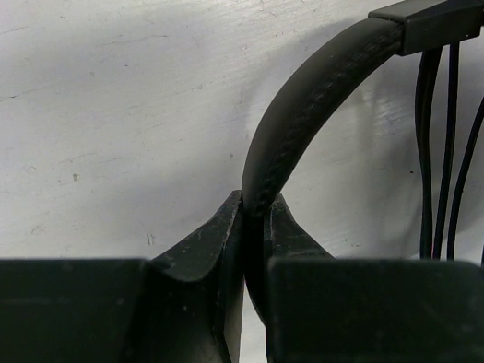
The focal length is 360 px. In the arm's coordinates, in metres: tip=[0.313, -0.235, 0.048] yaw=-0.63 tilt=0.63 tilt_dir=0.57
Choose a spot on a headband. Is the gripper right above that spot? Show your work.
Headband: at (301, 100)
Spot straight below the gripper: (244, 176)
Offset right in the image ≈ 0.005 m
Offset up in the image ≈ 0.046 m
Image right, in the arm's axes = (cos(yaw), sin(yaw)) = (cos(-0.63), sin(-0.63)) = (0.808, -0.589)
Image up, in the arm's axes = (-sin(yaw), cos(yaw)) = (0.589, 0.808)
Move = offset right * image right + offset up * image up = 0.005 * (0.808, -0.589) + 0.046 * (0.589, 0.808) = (0.031, 0.034) m
Target = tip + move = (0.313, -0.235) + (0.031, 0.034) = (0.344, -0.201) m
Length of the move = sqrt(0.031^2 + 0.034^2) = 0.046 m
Lined up (within 0.02 m)? 0.046 >= 0.02, so no
